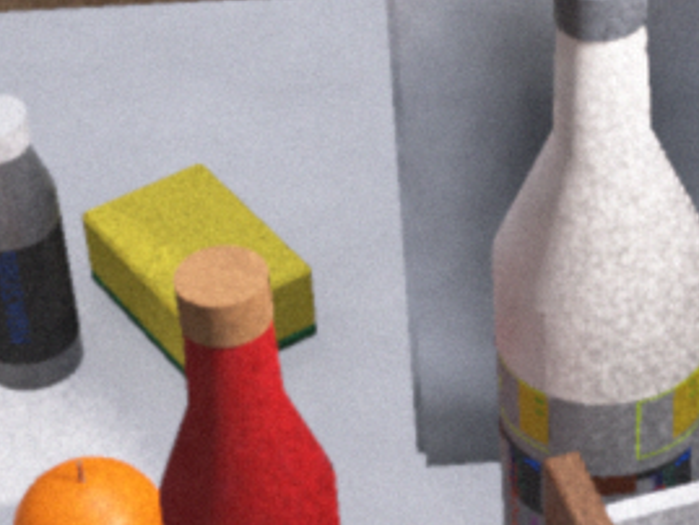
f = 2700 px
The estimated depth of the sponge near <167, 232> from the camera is 118.4 centimetres.
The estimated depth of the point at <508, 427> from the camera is 95.7 centimetres.
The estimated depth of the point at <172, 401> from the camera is 115.8 centimetres.
